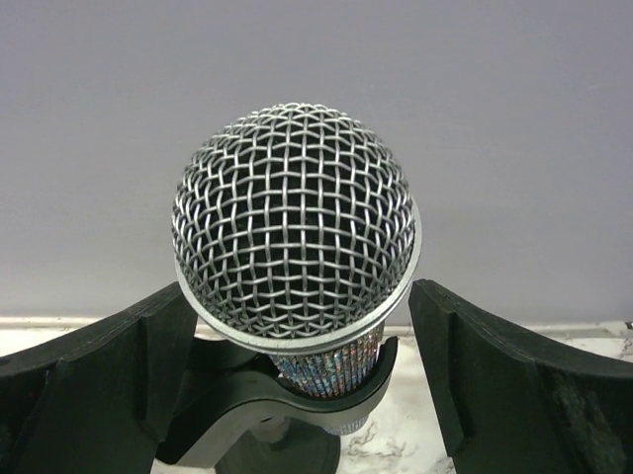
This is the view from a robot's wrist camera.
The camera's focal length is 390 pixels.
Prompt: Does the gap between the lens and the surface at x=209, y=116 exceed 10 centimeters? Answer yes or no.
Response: yes

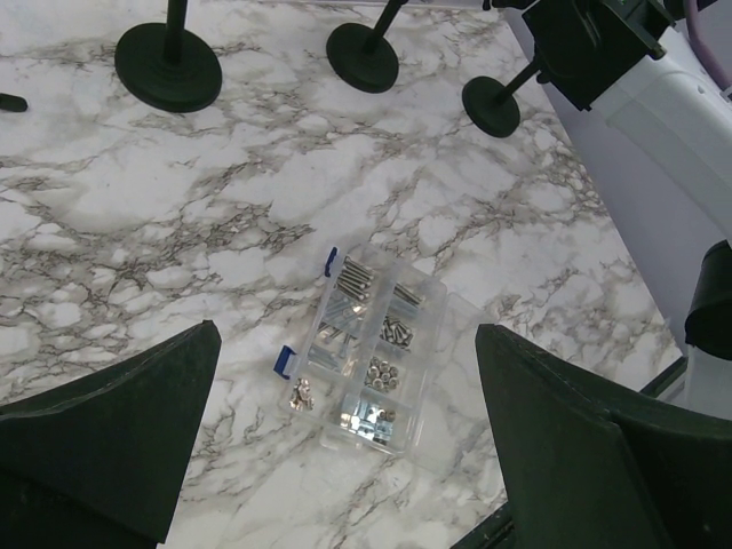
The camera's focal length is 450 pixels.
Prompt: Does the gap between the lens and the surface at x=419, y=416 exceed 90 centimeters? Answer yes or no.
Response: no

